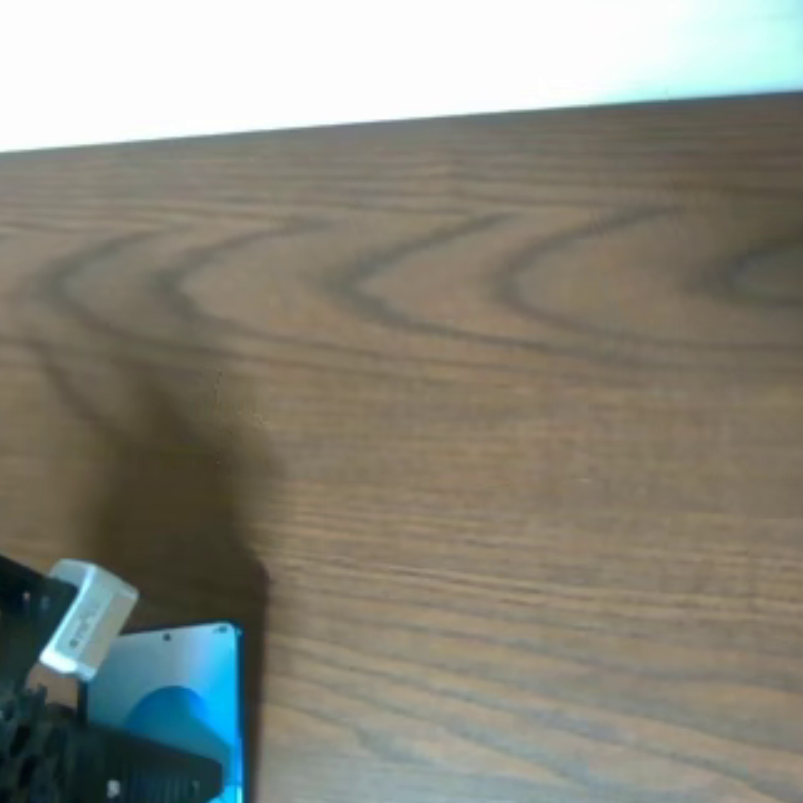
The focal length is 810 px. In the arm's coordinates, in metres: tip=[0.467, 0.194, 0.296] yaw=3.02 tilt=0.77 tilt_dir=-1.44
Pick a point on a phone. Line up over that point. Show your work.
Phone: pixel (165, 684)
Where the gripper would land: (577, 712)
Offset right in the image ≈ -0.181 m
Offset up in the image ≈ 0.010 m
Image right, in the arm's axes = (cos(yaw), sin(yaw)) = (cos(3.02), sin(3.02)) = (-0.993, 0.121)
Image up, in the arm's axes = (-sin(yaw), cos(yaw)) = (-0.121, -0.993)
Move = offset right * image right + offset up * image up = -0.181 * (-0.993, 0.121) + 0.010 * (-0.121, -0.993) = (0.179, -0.032) m
Target = tip + move = (0.467, 0.194) + (0.179, -0.032) = (0.646, 0.162) m
Length of the move = sqrt(0.179^2 + (-0.032)^2) = 0.182 m
Lined up before the move (within 0.02 m)? 0.182 >= 0.02, so no
